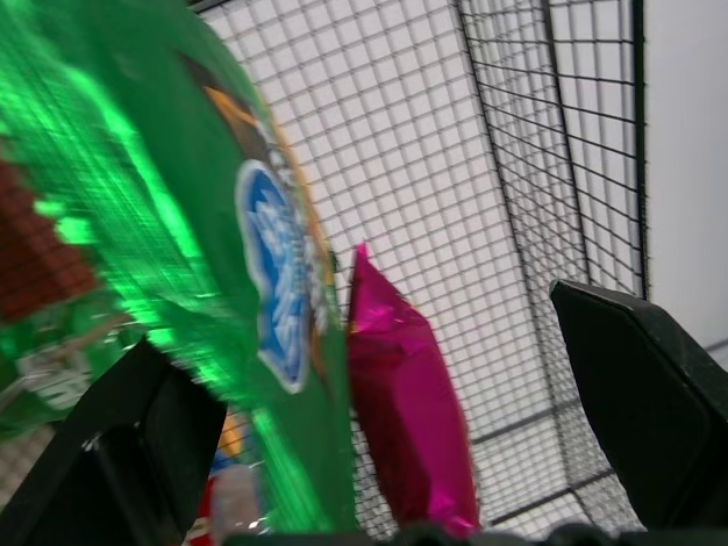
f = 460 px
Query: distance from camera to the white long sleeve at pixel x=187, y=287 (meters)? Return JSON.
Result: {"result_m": null}
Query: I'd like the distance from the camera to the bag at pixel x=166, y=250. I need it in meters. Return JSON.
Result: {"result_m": 0.065}
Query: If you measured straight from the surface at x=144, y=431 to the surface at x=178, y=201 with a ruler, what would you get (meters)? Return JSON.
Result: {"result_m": 0.033}
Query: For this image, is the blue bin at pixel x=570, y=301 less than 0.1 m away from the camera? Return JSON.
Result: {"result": null}
